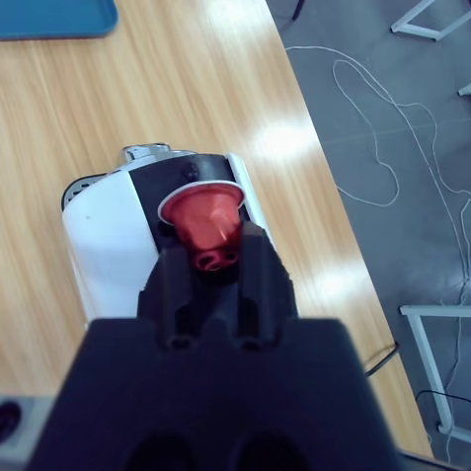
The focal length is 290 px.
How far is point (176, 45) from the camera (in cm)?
40.1
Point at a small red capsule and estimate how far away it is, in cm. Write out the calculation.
Position in the image: (200, 219)
Edge pixels: (200, 182), (200, 270)
Apparent span = 270 - 182 = 88 px
True span ≈ 3.2 cm
Depth = focal length * true span / apparent span = 290 * 3.2 / 88 = 10.5 cm
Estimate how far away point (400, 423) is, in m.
0.451
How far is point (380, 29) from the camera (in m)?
2.126
